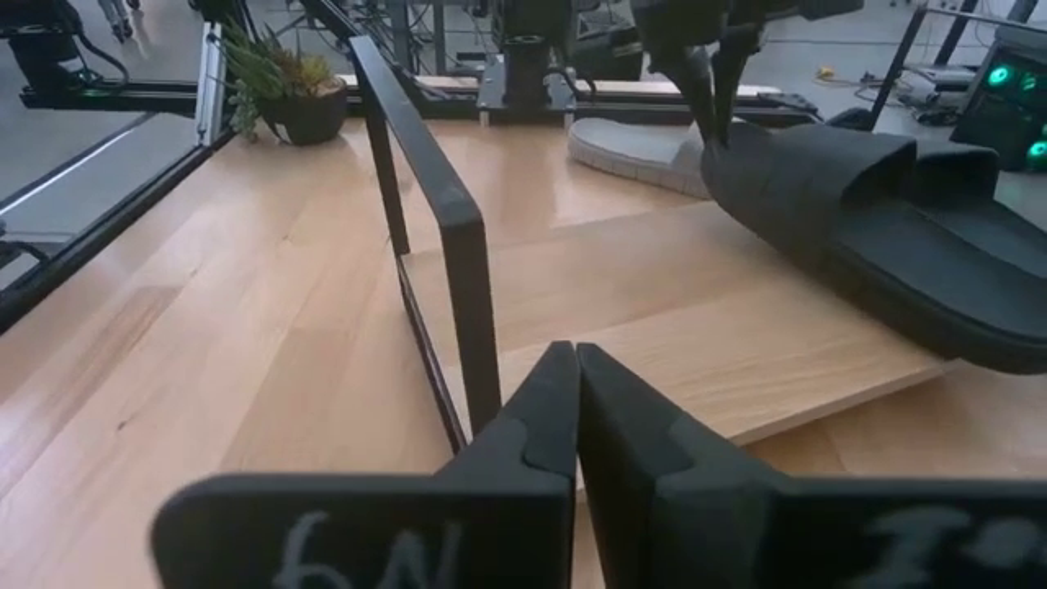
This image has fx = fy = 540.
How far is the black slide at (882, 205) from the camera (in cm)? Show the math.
True size ≈ 10.7 cm
Endpoints: (868, 311), (892, 136)
Size in the image = sqrt((892 - 868)^2 + (311 - 136)^2) = 177 px
Distance = focal length * true size / size in the image = 540 * 10.7 / 177 = 32.6 cm
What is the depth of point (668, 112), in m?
0.679
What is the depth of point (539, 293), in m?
0.320
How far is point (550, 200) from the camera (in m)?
0.508
